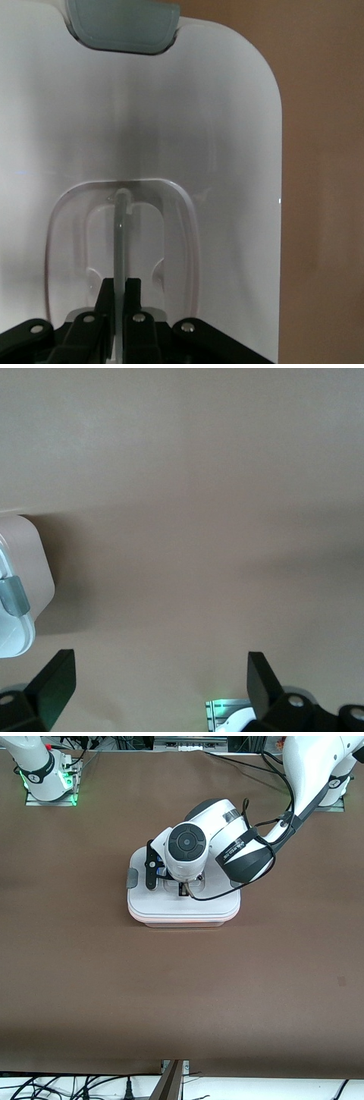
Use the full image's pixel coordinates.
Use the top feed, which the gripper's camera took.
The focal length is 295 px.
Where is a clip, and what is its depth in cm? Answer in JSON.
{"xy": [122, 18], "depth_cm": 17.6}
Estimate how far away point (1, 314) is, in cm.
17.2
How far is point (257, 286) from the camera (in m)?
0.21
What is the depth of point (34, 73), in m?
0.17
